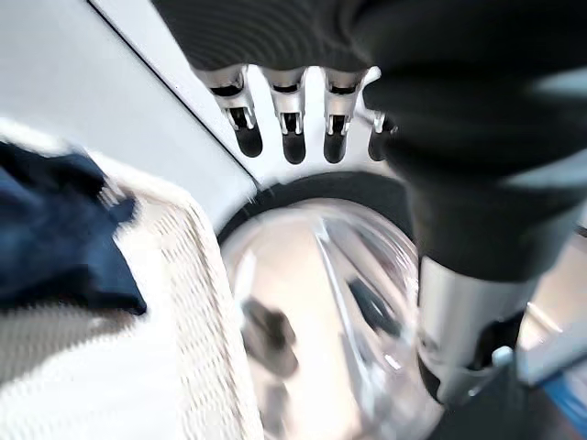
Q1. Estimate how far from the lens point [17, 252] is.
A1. 0.204 metres or so.

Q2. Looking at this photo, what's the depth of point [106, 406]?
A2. That's 0.209 metres.

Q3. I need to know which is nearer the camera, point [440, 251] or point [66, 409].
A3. The nearer one is point [440, 251].

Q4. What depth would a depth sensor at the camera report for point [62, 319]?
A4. Close to 0.212 metres.

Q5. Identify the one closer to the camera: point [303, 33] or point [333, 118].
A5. Point [303, 33], I think.

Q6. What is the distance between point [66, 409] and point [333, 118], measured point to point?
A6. I get 0.253 metres.

